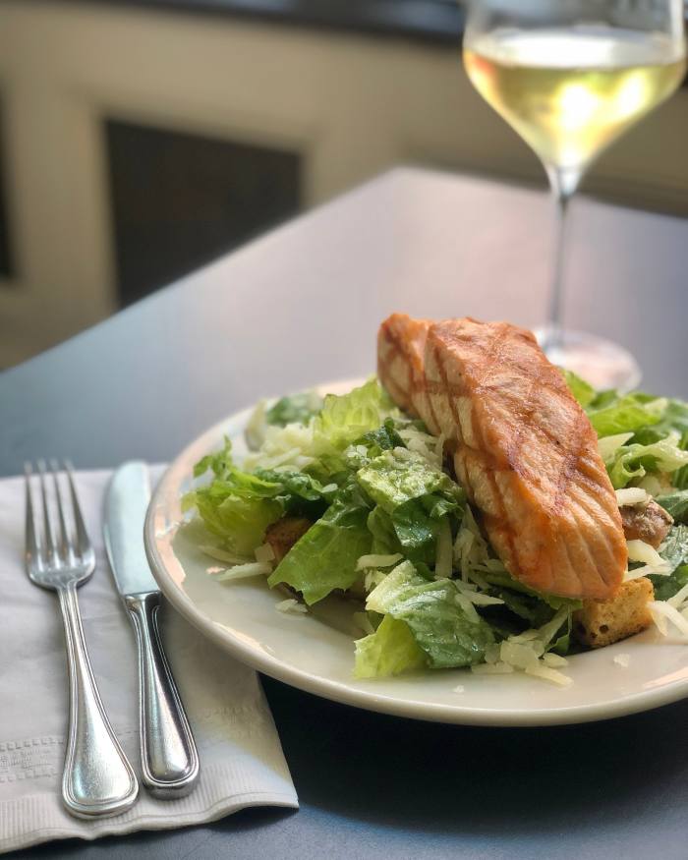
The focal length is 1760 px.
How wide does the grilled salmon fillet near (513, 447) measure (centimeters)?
5.8
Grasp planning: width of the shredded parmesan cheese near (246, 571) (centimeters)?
0.6
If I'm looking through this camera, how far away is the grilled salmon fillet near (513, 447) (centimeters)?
71.0
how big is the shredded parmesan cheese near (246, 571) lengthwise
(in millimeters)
24
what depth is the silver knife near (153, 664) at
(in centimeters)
72.6
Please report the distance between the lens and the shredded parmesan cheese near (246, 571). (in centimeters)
74.9
